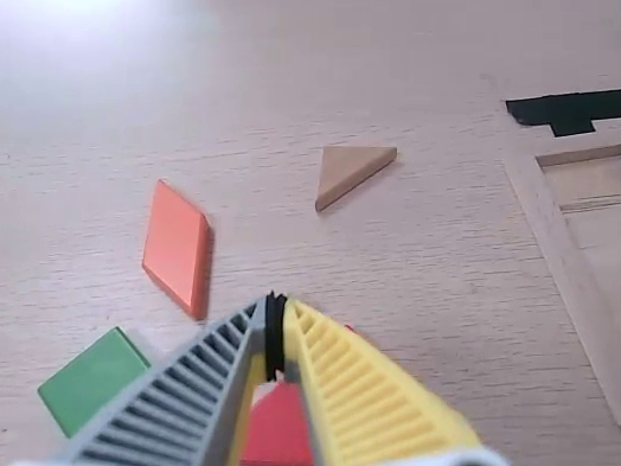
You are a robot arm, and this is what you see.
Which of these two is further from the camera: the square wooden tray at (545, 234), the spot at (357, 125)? I'd go with the spot at (357, 125).
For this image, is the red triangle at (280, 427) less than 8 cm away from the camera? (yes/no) No.
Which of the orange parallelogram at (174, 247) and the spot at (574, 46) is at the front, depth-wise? The orange parallelogram at (174, 247) sits closer.
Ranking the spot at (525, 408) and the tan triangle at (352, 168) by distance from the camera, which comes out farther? The tan triangle at (352, 168), it's more distant.
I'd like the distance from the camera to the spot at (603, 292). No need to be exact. Maybe 21 cm.
